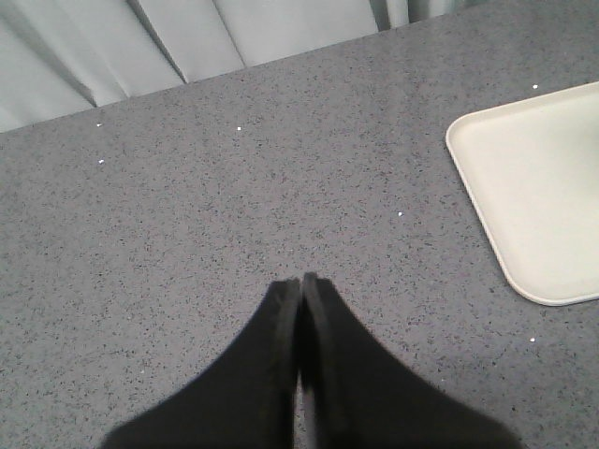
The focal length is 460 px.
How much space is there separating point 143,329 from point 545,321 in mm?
350

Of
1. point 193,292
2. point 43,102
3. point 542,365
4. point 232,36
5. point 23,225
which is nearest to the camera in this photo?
point 542,365

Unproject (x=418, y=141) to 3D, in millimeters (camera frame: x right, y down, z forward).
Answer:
(128, -67, 498)

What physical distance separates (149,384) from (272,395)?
1.266ft

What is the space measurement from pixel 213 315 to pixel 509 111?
0.364 m

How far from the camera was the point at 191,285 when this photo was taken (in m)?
0.456

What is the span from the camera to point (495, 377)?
34.6 cm

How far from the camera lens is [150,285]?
46.8cm

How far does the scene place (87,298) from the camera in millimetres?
477

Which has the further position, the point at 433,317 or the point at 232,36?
the point at 232,36

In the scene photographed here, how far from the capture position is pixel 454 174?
18.17 inches

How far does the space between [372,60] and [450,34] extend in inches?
4.05

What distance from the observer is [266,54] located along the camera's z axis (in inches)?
25.28

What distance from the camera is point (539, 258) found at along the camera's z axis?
1.279 ft

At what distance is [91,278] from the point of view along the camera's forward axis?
492 mm

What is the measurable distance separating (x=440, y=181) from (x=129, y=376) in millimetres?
346

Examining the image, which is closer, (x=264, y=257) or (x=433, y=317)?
(x=433, y=317)

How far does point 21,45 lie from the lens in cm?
59.0

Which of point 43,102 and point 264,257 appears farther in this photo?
point 43,102

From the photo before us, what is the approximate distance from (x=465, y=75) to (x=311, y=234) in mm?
269

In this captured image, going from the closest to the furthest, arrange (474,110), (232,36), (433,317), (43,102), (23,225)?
(433,317) < (474,110) < (23,225) < (232,36) < (43,102)

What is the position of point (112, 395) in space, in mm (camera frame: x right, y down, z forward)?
(-165, 169, 409)

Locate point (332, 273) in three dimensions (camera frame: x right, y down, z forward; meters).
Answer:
(0.030, 0.065, 0.429)
